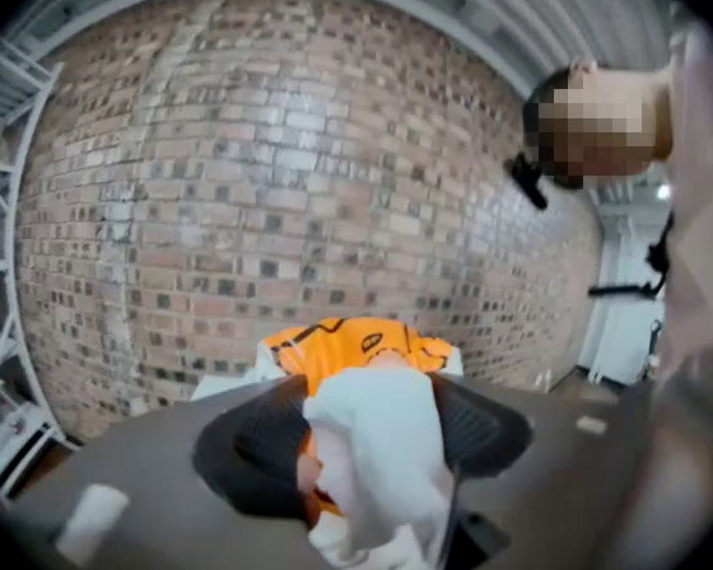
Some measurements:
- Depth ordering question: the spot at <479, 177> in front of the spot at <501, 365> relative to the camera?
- Yes.
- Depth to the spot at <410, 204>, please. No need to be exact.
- 626 millimetres.
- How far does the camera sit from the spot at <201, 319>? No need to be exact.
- 494 millimetres.
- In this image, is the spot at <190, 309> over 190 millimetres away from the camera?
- Yes.
